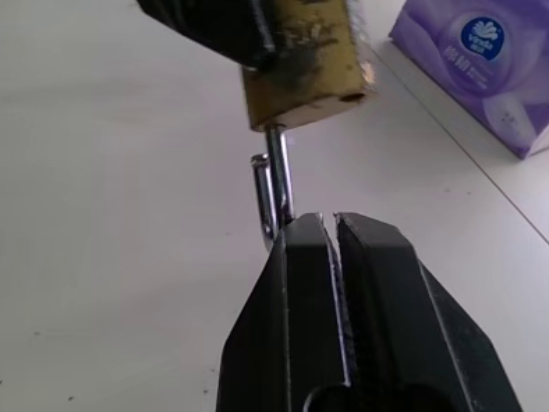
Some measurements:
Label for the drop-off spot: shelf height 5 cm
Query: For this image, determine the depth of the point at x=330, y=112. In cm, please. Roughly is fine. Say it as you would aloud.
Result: Twelve centimetres.
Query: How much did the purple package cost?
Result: The photo doesn't show what the purple package cost, so I can't tell.
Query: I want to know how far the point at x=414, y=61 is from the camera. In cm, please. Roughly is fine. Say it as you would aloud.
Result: Thirty-seven centimetres.
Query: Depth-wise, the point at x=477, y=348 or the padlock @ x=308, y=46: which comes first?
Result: The point at x=477, y=348.
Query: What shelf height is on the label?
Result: The label gives a shelf height of 5 cm.
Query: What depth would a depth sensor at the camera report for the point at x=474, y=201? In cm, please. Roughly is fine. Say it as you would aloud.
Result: Thirty-one centimetres.
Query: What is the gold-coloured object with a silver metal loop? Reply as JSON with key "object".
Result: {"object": "padlock"}
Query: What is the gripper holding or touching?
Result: Nothing is clearly held between the jaws, though a shiny metal rod is right by their tips and may be touching them.
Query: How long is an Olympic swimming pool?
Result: 50 metres
